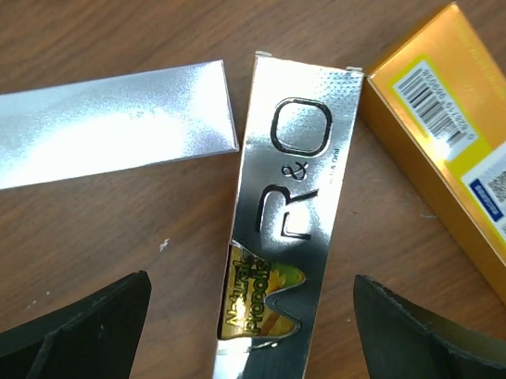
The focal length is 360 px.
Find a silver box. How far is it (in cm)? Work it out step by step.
Pixel: (63, 132)
Endpoints: (88, 81), (103, 172)
Span in pixels = sqrt((103 - 88)^2 + (172 - 81)^2) = 92 px
Real span: about 3.6 cm
Depth = focal length * real span / span in pixels = 360 * 3.6 / 92 = 14.1 cm
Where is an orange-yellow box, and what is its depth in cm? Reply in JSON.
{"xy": [440, 104], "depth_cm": 15.6}
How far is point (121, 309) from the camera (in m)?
0.119
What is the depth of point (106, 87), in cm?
14.4
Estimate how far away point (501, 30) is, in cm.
18.9
